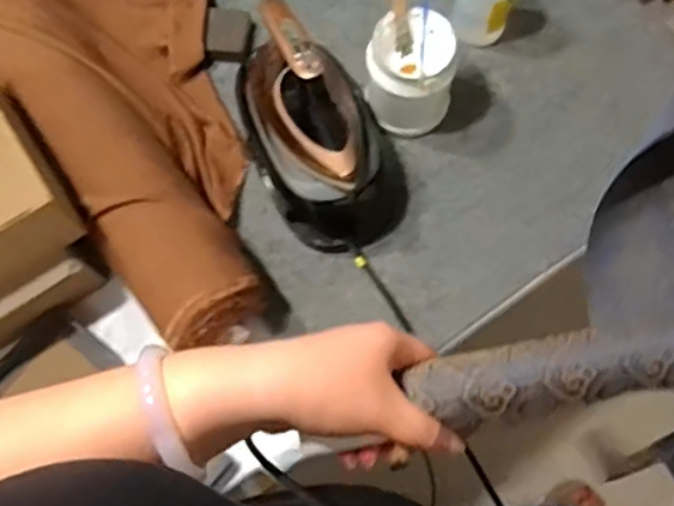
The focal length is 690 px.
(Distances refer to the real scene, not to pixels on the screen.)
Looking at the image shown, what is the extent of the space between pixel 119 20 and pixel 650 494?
1363 millimetres

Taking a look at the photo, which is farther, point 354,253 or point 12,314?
point 354,253

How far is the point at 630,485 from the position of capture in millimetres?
1445

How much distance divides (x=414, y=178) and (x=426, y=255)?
0.362 ft

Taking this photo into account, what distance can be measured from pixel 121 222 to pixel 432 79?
0.398 metres

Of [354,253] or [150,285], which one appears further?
[354,253]

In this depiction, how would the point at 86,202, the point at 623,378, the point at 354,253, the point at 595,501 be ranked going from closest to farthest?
the point at 623,378
the point at 86,202
the point at 354,253
the point at 595,501

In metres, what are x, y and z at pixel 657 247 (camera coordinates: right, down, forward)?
(0.254, -0.004, 0.531)

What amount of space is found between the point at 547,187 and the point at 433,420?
1.901 feet

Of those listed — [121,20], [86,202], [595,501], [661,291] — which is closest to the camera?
[661,291]

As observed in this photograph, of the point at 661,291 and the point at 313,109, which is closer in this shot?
the point at 661,291

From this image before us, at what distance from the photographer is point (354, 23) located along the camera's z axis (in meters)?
1.000

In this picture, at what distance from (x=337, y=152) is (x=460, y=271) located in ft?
0.763

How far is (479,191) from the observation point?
36.19 inches

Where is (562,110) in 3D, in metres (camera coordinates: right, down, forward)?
(0.318, -0.199, 0.955)

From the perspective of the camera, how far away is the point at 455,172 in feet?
3.047

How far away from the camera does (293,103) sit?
792 mm

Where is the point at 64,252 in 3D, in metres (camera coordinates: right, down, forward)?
(-0.302, 0.000, 0.785)

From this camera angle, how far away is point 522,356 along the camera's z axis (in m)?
0.423

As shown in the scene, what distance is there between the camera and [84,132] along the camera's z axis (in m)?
0.851

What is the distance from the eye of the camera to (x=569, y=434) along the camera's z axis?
1429 millimetres

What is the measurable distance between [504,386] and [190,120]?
650 mm

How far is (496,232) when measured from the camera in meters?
0.895
